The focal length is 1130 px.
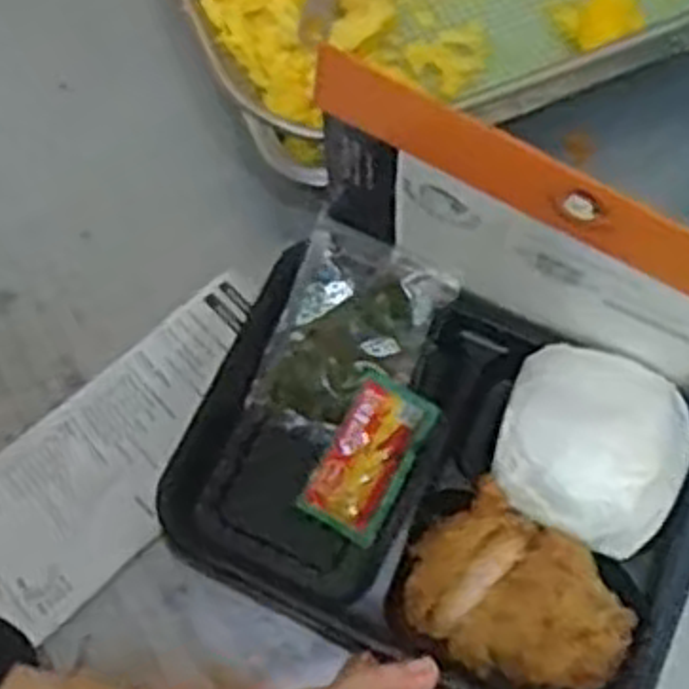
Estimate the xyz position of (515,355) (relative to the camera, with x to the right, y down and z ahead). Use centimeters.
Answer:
(7.9, 0.4, 55.4)

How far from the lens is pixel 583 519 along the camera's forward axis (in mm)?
507

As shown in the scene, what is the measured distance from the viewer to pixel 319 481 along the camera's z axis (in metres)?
0.541

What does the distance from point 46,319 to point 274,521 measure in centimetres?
15.3

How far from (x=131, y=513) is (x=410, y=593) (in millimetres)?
134

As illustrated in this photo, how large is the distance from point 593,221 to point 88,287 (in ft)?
0.925

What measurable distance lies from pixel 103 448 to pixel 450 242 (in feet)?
0.642

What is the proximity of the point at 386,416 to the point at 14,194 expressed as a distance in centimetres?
23.5

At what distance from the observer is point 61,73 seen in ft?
2.063

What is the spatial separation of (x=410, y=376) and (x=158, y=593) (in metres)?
0.154

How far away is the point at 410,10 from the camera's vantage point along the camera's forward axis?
2.113 feet

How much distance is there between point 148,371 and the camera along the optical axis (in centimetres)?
56.2

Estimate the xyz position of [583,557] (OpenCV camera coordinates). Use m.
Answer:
(0.099, 0.087, 0.513)

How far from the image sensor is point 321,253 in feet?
1.825

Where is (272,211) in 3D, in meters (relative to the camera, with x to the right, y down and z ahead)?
(-0.039, -0.071, 0.604)

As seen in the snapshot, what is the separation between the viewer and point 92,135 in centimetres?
61.9

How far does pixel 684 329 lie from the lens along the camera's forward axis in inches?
18.38

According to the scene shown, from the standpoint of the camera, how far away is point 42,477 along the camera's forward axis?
1.767 feet
